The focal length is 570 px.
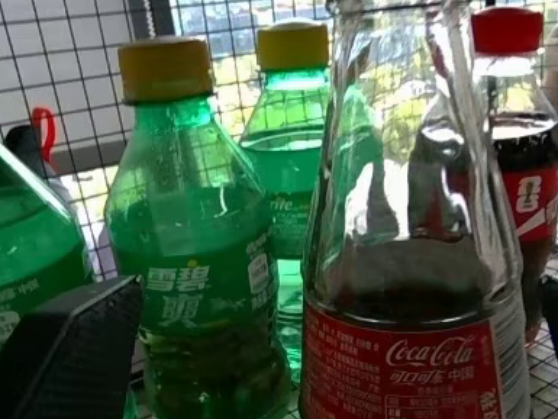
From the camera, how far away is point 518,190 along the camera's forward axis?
225 mm

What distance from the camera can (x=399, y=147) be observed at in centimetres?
11.1

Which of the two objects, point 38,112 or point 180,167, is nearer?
point 180,167

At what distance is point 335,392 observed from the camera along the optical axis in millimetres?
118

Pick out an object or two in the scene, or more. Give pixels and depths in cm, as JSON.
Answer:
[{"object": "red label", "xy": [413, 395], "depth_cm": 10.9}]

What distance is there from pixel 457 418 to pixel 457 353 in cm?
1.4

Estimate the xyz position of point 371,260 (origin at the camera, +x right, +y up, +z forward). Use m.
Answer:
(0.019, -0.010, 0.113)

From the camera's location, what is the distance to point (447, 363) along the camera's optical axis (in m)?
0.108

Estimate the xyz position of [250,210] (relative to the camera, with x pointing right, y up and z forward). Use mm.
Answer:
(-10, -1, 198)

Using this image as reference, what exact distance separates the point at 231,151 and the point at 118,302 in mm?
123

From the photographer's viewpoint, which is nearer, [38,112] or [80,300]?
[80,300]

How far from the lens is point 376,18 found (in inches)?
4.33

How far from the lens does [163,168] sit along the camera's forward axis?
189 millimetres

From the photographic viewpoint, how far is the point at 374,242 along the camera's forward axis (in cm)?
11.3

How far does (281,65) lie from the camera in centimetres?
22.9

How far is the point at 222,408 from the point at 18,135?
286 millimetres

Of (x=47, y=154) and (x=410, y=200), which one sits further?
(x=47, y=154)
